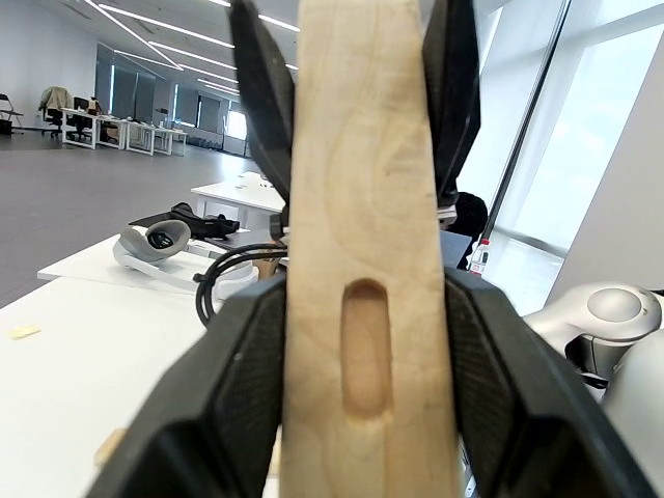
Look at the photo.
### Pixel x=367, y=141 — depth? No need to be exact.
The camera is 9 cm from pixel x=367, y=141.

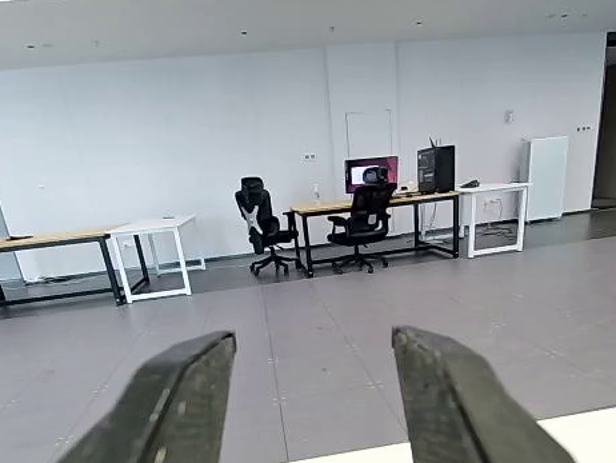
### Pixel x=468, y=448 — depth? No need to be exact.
The camera is 6 cm from pixel x=468, y=448.

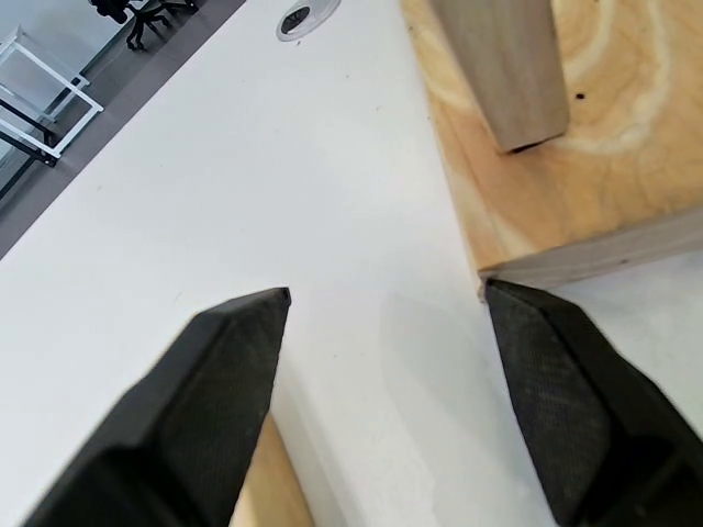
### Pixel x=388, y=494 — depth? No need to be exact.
The camera is 10 cm from pixel x=388, y=494.

